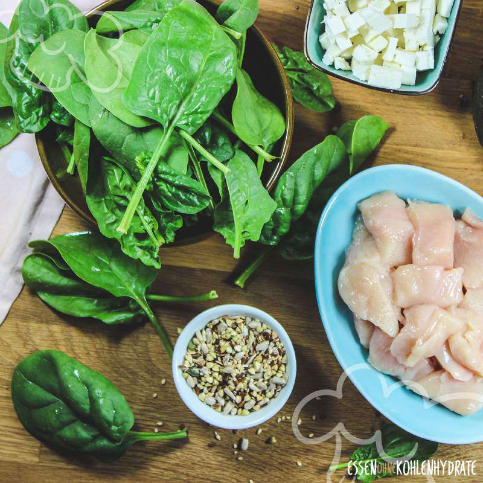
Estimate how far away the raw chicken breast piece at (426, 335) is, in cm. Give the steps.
Edges: (398, 361), (448, 311)
Physical span ≈ 4.6 cm
Span in the image = sqrt((448 - 398)^2 + (361 - 311)^2) = 71 px
Focal length ≈ 740 px
Distance = focal length * physical span / span in the image = 740 * 4.6 / 71 = 47.9 cm
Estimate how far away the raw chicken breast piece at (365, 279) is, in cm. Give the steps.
Edges: (360, 220), (389, 335)
Physical span ≈ 7.7 cm
Span in the image = sqrt((389 - 360)^2 + (335 - 220)^2) = 119 px
Distance = focal length * physical span / span in the image = 740 * 7.7 / 119 = 47.9 cm
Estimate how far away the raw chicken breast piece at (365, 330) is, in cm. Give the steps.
Edges: (355, 316), (366, 349)
Physical span ≈ 2.3 cm
Span in the image = sqrt((366 - 355)^2 + (349 - 316)^2) = 35 px
Distance = focal length * physical span / span in the image = 740 * 2.3 / 35 = 48.6 cm
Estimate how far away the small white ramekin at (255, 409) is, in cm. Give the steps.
Edges: (234, 304), (234, 429)
Physical span ≈ 8.5 cm
Span in the image = 429 - 304 = 125 px
Distance = focal length * physical span / span in the image = 740 * 8.5 / 125 = 50.3 cm
